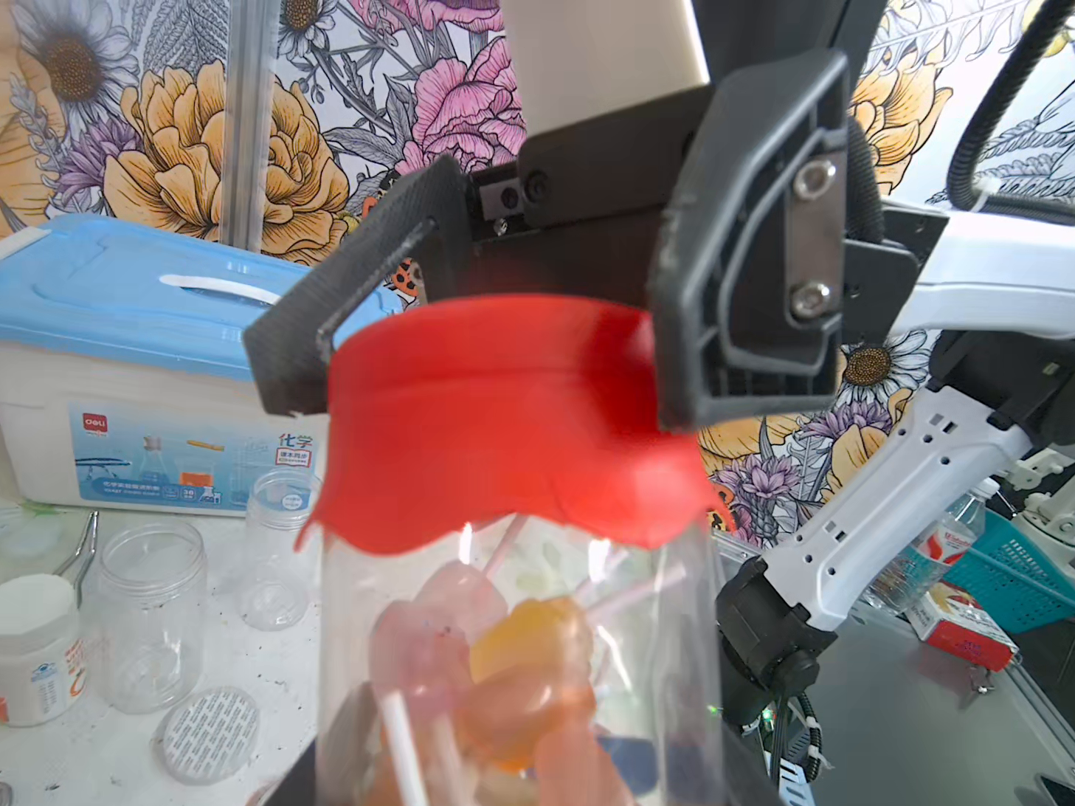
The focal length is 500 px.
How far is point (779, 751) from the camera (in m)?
0.46
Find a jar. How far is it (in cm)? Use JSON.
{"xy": [149, 601], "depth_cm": 28.8}
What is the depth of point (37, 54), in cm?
44.5
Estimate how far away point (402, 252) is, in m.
0.11
